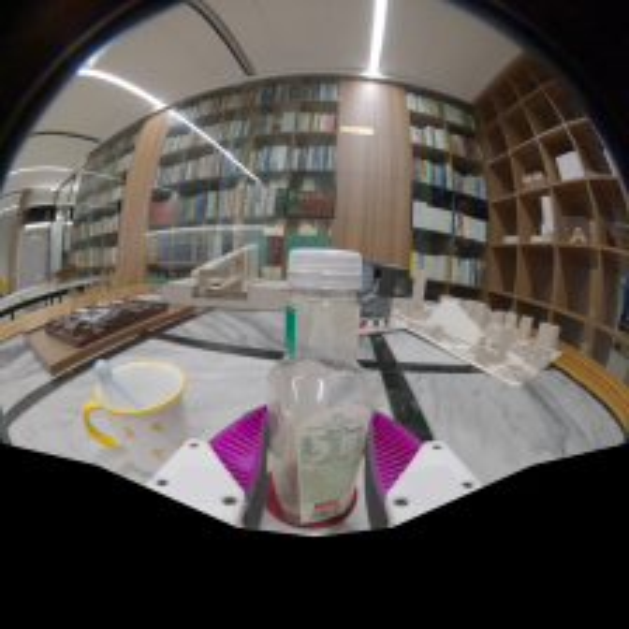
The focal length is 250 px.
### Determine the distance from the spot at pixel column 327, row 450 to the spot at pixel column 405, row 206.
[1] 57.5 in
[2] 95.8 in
2

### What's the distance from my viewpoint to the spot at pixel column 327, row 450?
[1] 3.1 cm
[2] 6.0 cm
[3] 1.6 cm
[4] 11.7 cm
4

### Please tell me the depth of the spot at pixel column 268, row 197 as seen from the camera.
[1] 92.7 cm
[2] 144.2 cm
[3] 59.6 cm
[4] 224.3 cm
4

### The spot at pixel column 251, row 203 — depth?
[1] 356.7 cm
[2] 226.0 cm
2

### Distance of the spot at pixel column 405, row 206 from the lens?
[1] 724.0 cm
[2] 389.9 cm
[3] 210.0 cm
3

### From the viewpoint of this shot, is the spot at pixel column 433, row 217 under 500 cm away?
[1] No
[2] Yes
2

